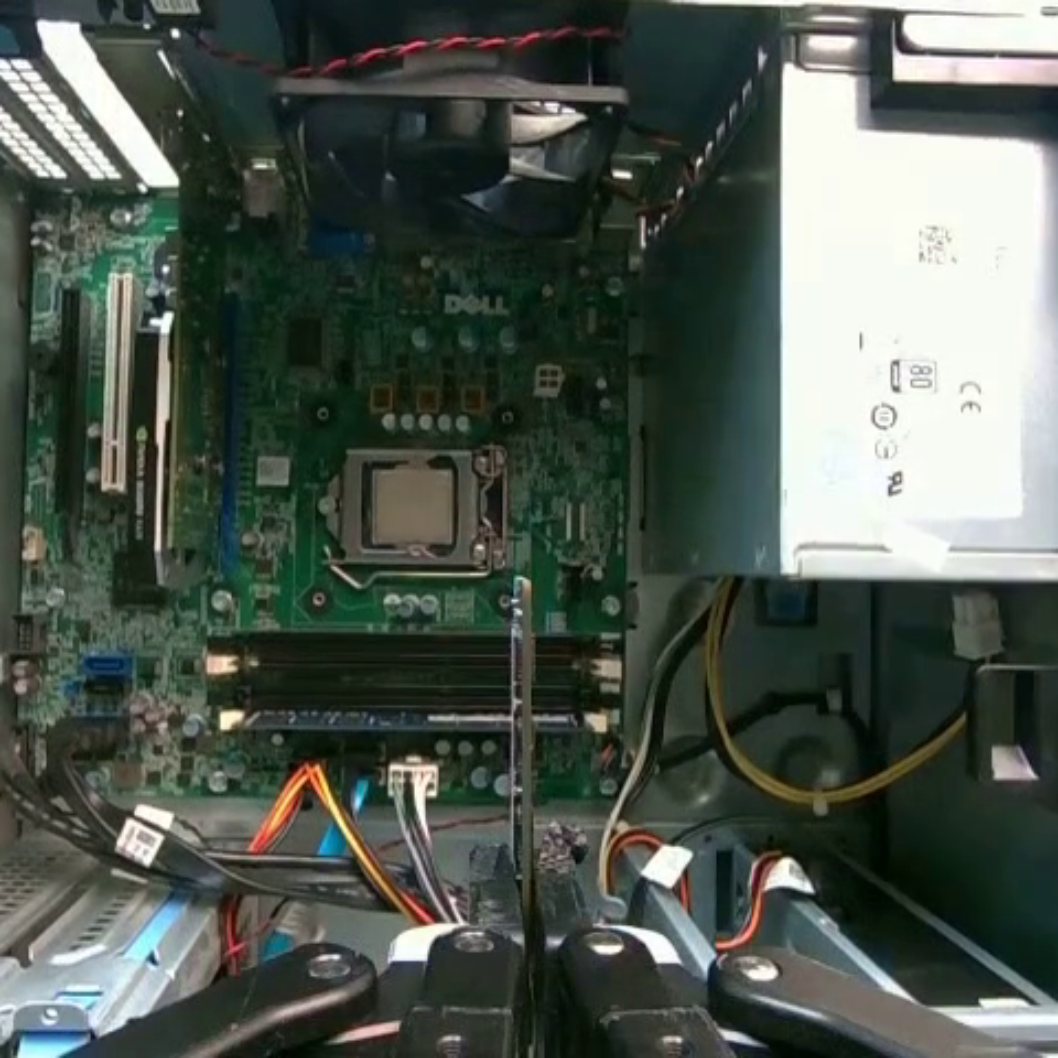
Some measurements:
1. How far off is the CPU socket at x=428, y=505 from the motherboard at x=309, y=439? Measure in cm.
5.6
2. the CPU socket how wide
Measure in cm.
4.6
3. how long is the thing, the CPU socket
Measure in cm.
7.4
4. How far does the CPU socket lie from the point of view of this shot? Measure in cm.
35.0
